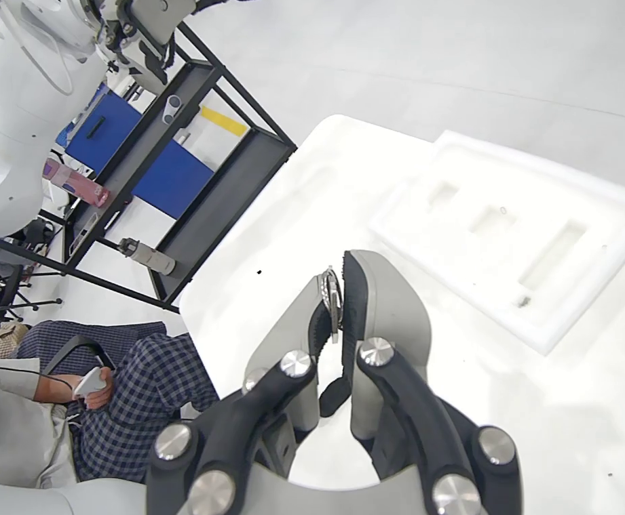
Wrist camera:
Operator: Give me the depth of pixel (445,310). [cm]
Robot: ~43 cm
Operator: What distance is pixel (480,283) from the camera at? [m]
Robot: ~0.38 m
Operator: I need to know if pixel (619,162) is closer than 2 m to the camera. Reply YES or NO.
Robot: YES
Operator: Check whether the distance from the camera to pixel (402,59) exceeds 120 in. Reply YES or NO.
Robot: NO
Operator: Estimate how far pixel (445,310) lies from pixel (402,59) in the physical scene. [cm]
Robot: ~172 cm
